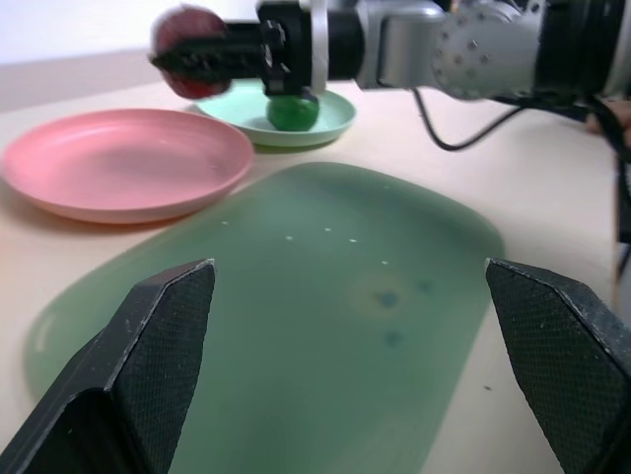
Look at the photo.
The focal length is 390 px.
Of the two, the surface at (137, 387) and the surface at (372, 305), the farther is the surface at (372, 305).
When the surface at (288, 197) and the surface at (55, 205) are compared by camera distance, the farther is the surface at (288, 197).
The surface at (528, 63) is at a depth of twenty-three centimetres.
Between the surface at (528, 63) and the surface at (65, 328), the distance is thirty centimetres.
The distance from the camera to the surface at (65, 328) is twenty centimetres.
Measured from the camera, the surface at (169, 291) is seven centimetres away.
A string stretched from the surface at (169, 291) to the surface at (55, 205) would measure twenty-three centimetres.
